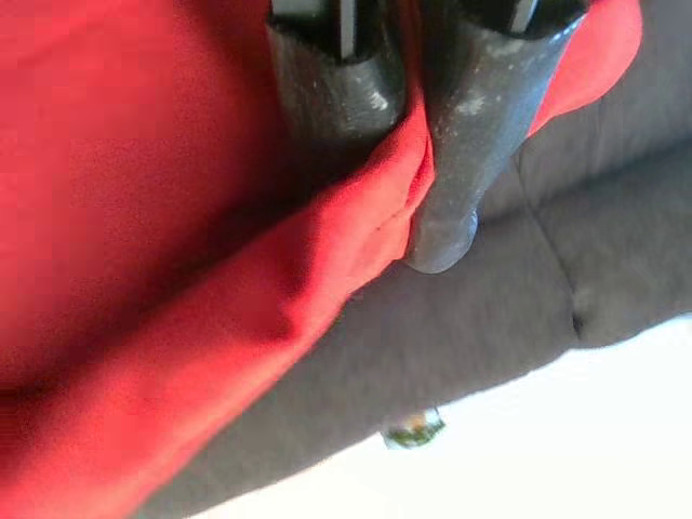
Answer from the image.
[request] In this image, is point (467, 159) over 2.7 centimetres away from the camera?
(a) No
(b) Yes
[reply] (b)
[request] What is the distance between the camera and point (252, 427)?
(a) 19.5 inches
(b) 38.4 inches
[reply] (a)
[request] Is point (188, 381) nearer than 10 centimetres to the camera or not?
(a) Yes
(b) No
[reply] (a)
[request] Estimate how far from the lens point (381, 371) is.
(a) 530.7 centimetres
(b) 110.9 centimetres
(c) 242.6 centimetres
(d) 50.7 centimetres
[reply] (d)
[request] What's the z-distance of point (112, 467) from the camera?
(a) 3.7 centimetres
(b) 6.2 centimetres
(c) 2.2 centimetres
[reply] (b)
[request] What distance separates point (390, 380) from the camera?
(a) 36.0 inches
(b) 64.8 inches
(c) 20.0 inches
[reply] (c)
